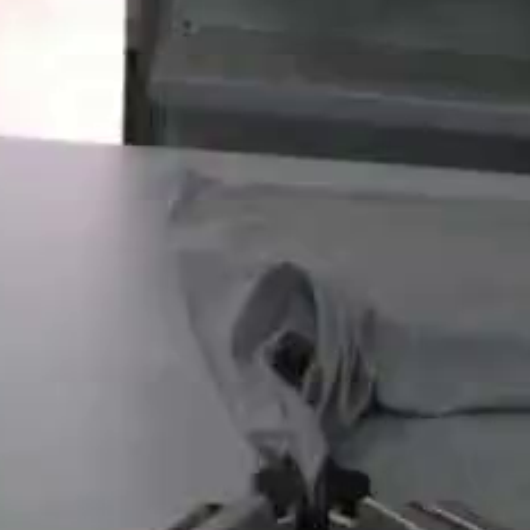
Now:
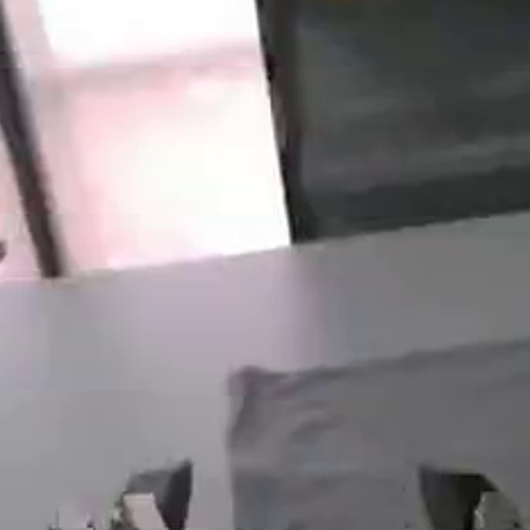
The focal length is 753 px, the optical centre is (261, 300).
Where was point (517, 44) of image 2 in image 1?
out of view
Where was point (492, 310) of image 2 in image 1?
[403, 291]
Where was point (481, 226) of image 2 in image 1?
[379, 172]
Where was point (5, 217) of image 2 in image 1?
out of view
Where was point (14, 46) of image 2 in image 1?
out of view
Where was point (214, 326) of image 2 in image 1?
out of view
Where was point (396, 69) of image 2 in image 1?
out of view
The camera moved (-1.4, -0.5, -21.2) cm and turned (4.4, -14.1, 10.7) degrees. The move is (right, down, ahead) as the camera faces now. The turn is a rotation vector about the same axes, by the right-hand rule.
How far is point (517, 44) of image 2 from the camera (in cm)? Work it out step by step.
In image 1: out of view, so can't triangulate
Depth ~ 148.0 cm
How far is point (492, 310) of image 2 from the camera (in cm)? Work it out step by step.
In image 1: (403, 291)
Lens distortion: small
Without the rotation = (403, 291) rotated by (-4.4, 14.1, -10.7) degrees = (609, 304)
Shift in x = 609 - 492 = 117 px
Pixels from centre = 609 - 261 = 348 px
Depth = (focal length * move right - pixels from centre * move ahead) / shift = (753 * (-1.4) - 348 * (-21.2)) / 117 = (-1054.2 - (-7377.6)) / 117 = 6323.4 / 117 = 54.0 cm
